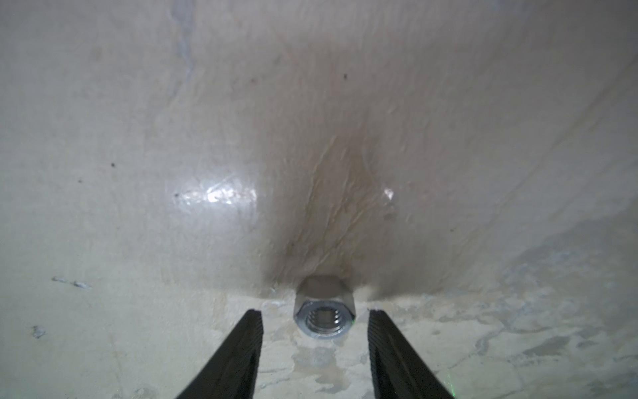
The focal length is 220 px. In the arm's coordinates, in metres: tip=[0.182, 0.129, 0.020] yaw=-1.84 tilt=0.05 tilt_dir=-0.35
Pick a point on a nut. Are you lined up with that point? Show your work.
Nut: at (324, 302)
Going straight down, the gripper lands at: (316, 321)
Error right in the image ~ 0.003 m
Error up in the image ~ 0.011 m
Image right, in the arm's axes = (cos(yaw), sin(yaw)) = (cos(-1.84), sin(-1.84)) = (-0.266, -0.964)
Image up, in the arm's axes = (-sin(yaw), cos(yaw)) = (0.964, -0.266)
Move = error right * image right + error up * image up = 0.003 * (-0.266, -0.964) + 0.011 * (0.964, -0.266) = (0.010, -0.006) m
New position = tip + move = (0.182, 0.129) + (0.010, -0.006) = (0.192, 0.123) m
Distance to move = sqrt(0.010**2 + (-0.006)**2) = 0.012 m
Lined up (within 0.02 m)? 0.012 < 0.02, so yes
